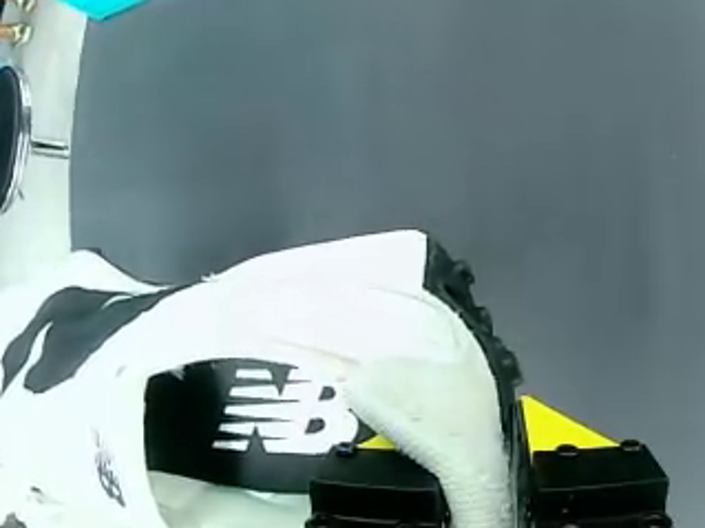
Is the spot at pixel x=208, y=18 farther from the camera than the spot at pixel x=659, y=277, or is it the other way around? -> spot at pixel x=208, y=18
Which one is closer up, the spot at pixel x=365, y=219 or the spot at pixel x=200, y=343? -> spot at pixel x=200, y=343
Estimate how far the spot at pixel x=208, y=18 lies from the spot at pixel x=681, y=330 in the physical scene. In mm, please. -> 520
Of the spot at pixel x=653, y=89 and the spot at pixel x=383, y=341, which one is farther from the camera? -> spot at pixel x=653, y=89
